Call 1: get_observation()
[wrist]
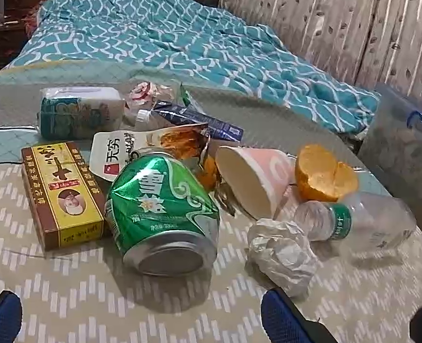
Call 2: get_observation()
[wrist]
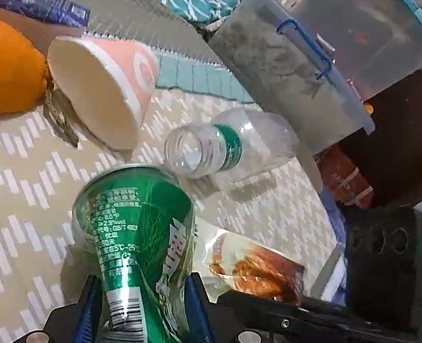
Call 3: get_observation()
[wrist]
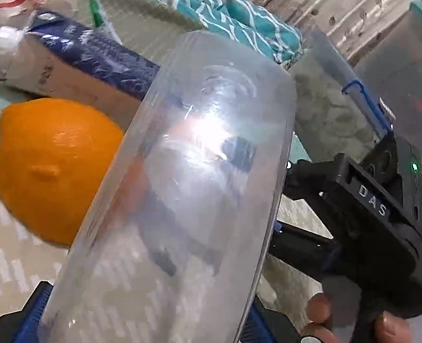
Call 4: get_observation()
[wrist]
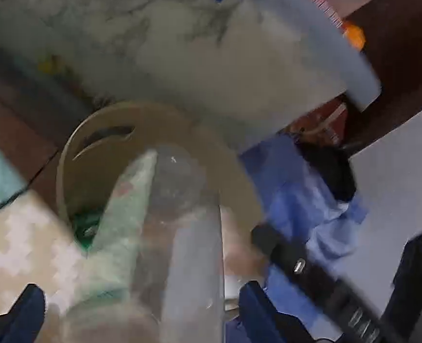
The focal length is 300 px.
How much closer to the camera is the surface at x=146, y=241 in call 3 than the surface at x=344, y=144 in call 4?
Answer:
960 mm
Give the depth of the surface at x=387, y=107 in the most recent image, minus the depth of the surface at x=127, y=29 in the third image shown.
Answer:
578 mm
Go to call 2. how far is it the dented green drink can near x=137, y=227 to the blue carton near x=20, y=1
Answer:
193 mm
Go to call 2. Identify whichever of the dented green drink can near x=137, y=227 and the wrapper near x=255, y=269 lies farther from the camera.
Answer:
The wrapper
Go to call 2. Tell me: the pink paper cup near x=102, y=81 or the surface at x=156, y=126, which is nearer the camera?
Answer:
The pink paper cup near x=102, y=81
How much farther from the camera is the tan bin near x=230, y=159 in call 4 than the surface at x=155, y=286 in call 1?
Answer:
121 mm
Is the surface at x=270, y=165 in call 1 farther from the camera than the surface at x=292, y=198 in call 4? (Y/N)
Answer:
N
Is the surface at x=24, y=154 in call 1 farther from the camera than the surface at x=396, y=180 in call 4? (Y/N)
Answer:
N
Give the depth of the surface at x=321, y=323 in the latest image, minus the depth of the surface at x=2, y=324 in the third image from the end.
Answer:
517 mm
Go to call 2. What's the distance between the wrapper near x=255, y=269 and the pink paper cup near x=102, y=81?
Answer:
154 mm
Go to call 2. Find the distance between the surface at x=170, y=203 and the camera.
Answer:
113 mm
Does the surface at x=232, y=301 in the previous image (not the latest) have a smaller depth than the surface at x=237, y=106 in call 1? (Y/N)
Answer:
Y
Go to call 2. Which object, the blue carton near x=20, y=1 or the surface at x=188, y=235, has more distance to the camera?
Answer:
The blue carton near x=20, y=1
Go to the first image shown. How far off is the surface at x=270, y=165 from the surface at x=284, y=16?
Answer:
1841 mm
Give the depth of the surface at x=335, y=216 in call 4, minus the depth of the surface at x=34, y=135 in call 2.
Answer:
593 mm
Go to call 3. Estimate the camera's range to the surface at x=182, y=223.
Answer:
85 mm
